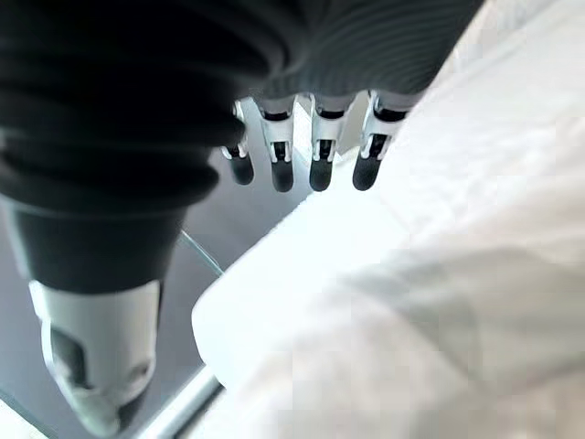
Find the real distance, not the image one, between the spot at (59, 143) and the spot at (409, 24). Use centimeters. 7.7 cm
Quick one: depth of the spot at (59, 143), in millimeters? 48 mm
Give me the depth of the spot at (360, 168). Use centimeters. 17.8 cm
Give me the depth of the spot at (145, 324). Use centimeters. 7.4 cm
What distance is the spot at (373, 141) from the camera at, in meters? 0.158 m
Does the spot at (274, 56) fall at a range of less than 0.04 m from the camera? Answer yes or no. No
